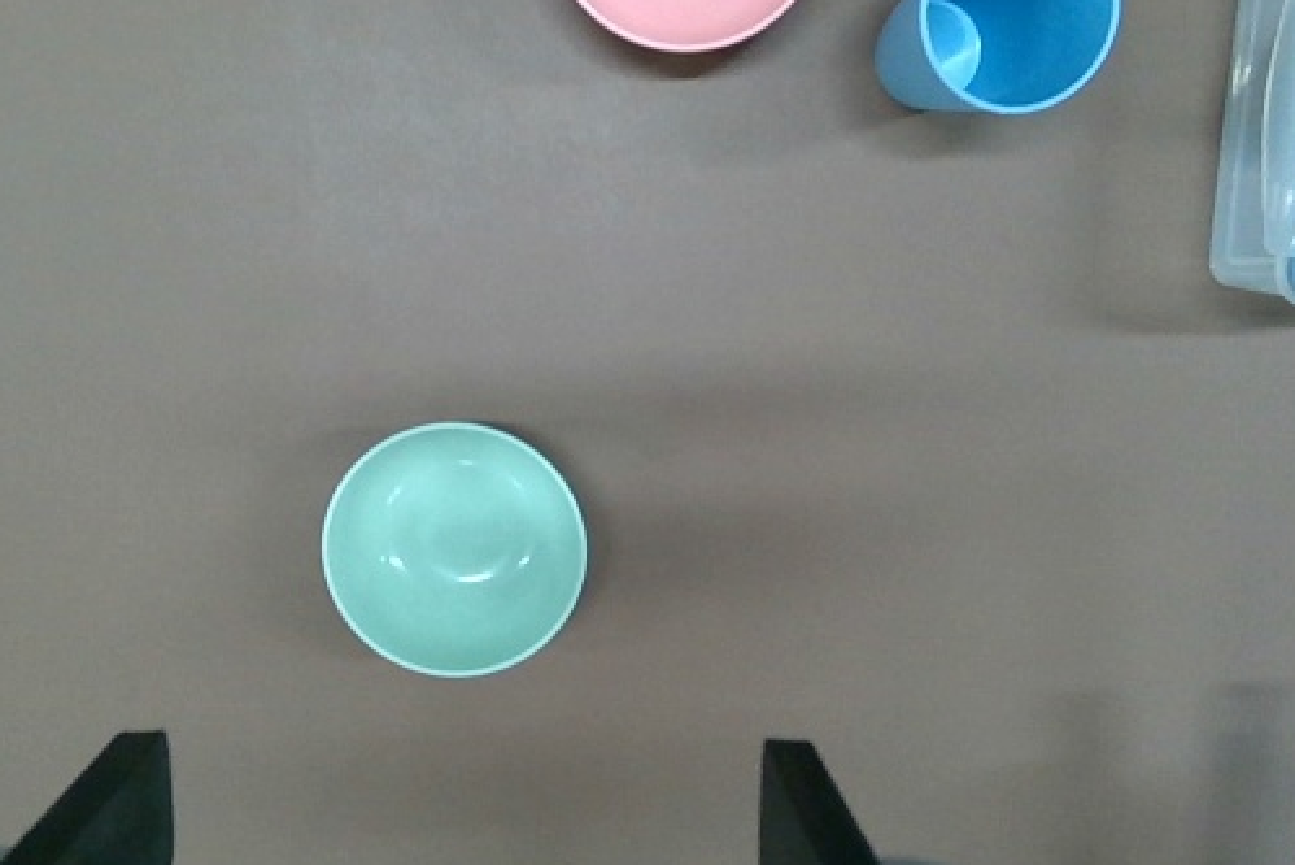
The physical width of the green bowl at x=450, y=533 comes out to 138 mm.
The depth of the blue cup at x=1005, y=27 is 489 mm.
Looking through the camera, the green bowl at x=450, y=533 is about 557 mm away.
